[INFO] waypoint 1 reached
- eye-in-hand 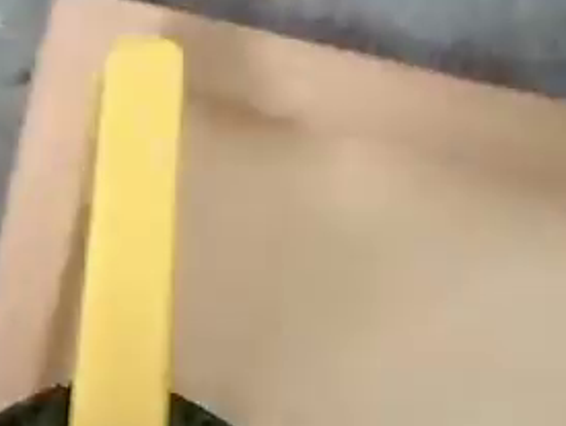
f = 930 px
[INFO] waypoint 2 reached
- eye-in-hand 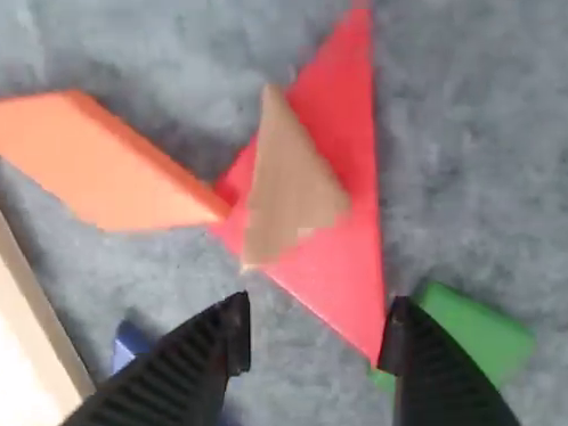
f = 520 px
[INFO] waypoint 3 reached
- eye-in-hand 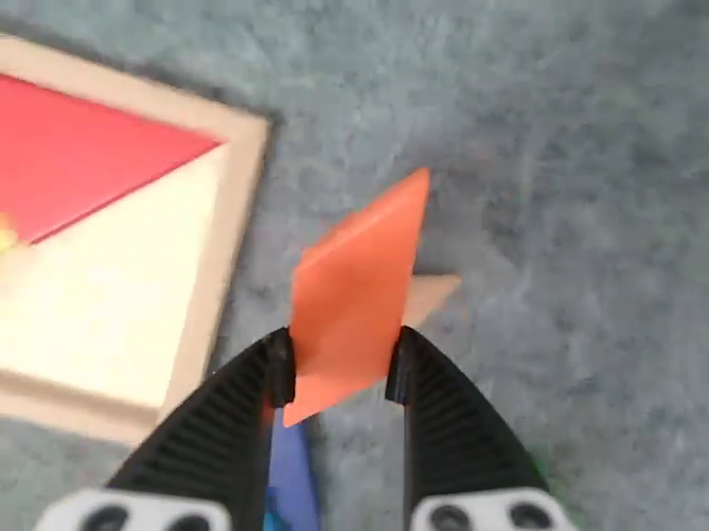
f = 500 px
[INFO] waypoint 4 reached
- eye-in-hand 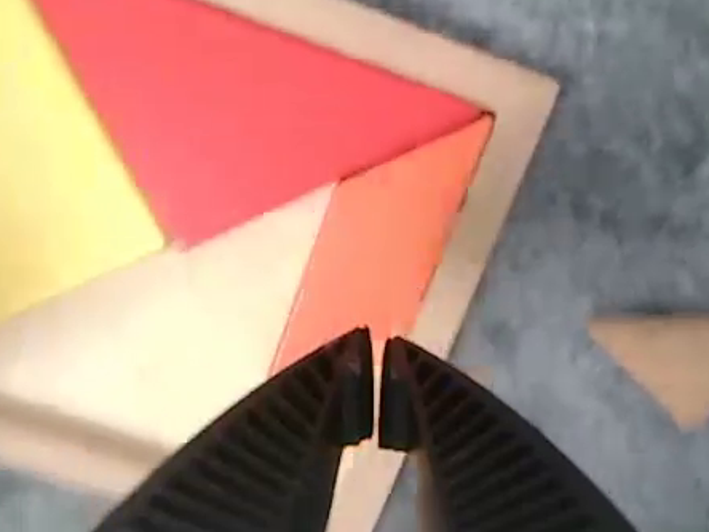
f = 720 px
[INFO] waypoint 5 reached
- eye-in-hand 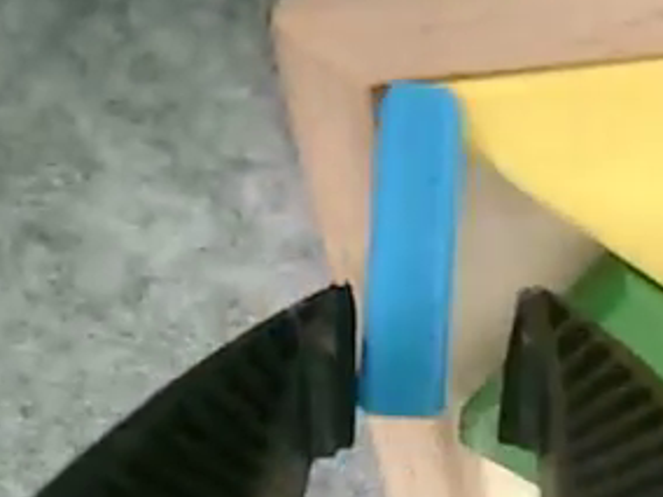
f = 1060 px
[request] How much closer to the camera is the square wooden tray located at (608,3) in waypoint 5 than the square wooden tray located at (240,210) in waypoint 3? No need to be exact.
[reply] 0.04 m
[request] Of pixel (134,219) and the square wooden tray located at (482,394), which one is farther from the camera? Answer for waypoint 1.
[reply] The square wooden tray located at (482,394)
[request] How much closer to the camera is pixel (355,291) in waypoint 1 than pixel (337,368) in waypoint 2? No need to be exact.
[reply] 0.04 m
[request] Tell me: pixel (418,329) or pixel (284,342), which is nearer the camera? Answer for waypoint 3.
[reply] Pixel (284,342)
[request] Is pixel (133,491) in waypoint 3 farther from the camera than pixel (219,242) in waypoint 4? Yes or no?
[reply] No
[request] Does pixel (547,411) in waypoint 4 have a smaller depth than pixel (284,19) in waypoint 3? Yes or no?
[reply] No
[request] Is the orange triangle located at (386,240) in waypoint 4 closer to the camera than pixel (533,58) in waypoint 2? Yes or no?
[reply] No
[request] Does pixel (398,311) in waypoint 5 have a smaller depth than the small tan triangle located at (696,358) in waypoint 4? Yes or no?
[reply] Yes
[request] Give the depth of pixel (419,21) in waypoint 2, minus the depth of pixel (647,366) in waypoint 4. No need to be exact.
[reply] -0.04 m
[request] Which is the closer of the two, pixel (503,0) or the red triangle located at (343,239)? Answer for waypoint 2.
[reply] Pixel (503,0)
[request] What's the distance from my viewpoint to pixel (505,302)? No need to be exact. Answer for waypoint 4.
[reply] 0.16 m
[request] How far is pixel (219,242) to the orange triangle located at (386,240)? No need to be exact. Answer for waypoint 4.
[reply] 0.04 m
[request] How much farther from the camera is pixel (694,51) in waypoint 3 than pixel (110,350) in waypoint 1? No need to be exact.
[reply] 0.05 m
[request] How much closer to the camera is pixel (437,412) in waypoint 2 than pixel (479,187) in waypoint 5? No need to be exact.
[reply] 0.04 m
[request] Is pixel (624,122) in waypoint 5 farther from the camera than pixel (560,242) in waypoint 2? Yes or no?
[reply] No
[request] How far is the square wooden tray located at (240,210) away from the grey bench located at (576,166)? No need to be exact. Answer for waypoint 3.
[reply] 0.10 m
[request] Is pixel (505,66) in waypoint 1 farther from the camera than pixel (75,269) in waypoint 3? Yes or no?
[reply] No
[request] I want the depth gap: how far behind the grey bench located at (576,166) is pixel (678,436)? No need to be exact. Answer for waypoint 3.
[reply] 0.03 m
